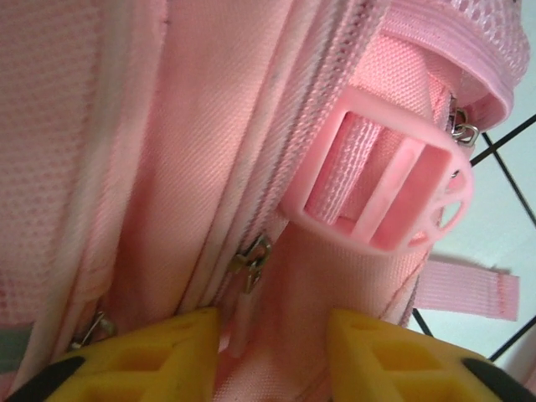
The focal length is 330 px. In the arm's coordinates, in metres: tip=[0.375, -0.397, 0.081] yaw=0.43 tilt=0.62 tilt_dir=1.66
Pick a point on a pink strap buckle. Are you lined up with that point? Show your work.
Pink strap buckle: at (381, 188)
Where the gripper would land if it went straight down: (271, 323)
Gap right in the picture ~ 0.018 m
Gap up in the picture ~ 0.035 m
Picture right, in the arm's axes = (cos(yaw), sin(yaw)) = (cos(0.43), sin(0.43)) = (0.909, 0.417)
Picture up, in the arm's axes = (-sin(yaw), cos(yaw)) = (-0.417, 0.909)
Move = gap right * picture right + gap up * picture up = 0.018 * (0.909, 0.417) + 0.035 * (-0.417, 0.909) = (0.002, 0.039) m
New position = tip + move = (0.375, -0.397) + (0.002, 0.039) = (0.377, -0.358) m
Length of the move = sqrt(0.002**2 + 0.039**2) = 0.039 m
Lined up (within 0.02 m)? 0.039 >= 0.02, so no
